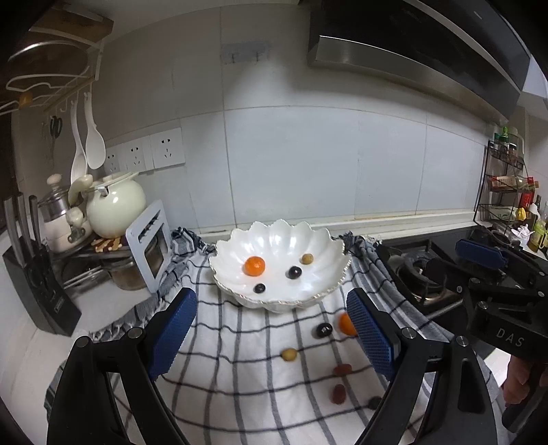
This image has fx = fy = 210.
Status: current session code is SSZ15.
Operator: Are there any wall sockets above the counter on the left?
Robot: Yes, there are.
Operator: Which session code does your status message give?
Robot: SSZ15
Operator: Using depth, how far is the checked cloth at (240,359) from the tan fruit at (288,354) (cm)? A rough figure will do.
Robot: I get 8 cm.
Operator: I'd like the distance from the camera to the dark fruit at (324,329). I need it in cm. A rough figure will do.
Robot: Somewhere near 30 cm.
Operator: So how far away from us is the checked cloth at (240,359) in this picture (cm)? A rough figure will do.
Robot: Maybe 28 cm.
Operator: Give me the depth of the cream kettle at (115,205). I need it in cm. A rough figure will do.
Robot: 34 cm or so.
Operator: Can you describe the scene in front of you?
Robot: I see a kitchen counter with a white scalloped bowl on a striped cloth, and small round fruit-like items both in the bowl and scattered on the cloth. To the left are a knife block, a pale lidded pot and hanging white utensils. To the right are a black stove, a range hood and a rack of bottles and jars.
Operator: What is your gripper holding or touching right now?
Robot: My gripper is open and does not appear to be holding anything.
